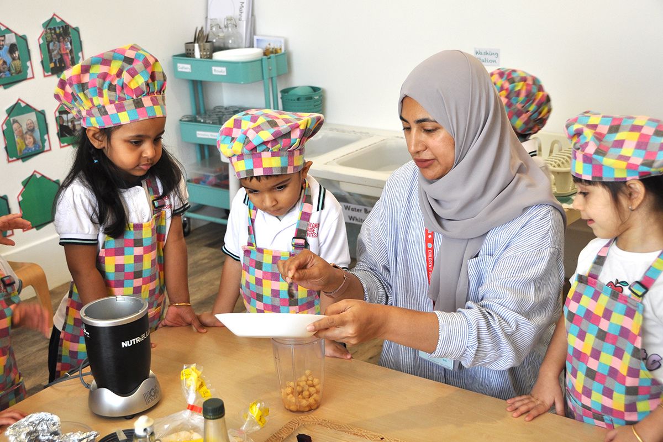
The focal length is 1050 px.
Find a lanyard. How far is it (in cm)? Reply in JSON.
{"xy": [429, 252], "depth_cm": 243.9}
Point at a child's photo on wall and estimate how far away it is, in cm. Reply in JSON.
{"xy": [59, 48], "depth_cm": 424.0}
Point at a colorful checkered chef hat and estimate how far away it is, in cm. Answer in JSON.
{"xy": [114, 88], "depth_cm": 245.3}
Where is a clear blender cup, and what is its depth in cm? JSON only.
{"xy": [299, 371], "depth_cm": 210.9}
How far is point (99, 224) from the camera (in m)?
2.55
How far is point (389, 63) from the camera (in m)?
4.54
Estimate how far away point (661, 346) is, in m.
2.10
